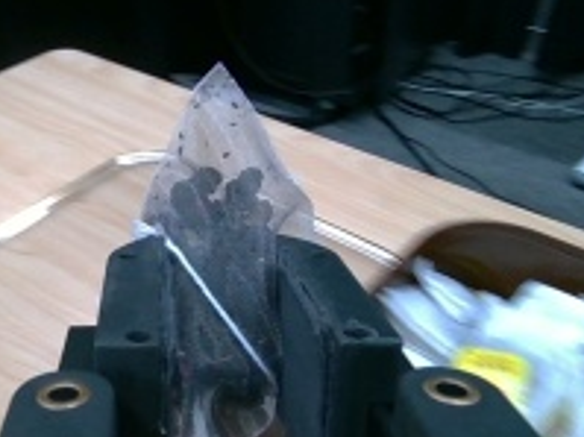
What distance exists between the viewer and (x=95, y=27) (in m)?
1.598

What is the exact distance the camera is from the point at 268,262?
9.6 centimetres

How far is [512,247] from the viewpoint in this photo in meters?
0.348

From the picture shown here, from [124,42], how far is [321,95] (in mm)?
535

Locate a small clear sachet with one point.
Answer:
(218, 212)

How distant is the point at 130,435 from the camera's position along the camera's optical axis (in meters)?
0.072

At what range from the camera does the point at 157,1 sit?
5.030 feet

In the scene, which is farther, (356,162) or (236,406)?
(356,162)

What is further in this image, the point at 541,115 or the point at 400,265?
the point at 541,115

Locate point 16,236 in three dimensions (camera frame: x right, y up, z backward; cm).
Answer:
(-19.1, -1.2, -41.9)

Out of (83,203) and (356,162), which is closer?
(83,203)

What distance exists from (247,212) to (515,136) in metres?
1.829

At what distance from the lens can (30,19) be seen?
1.418 m

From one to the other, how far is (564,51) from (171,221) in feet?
7.080

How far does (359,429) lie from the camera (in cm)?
7.9

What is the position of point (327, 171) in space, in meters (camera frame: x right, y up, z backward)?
(0.024, 0.035, -0.496)

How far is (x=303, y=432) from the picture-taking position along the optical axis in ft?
0.278

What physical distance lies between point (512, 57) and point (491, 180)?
0.687 m
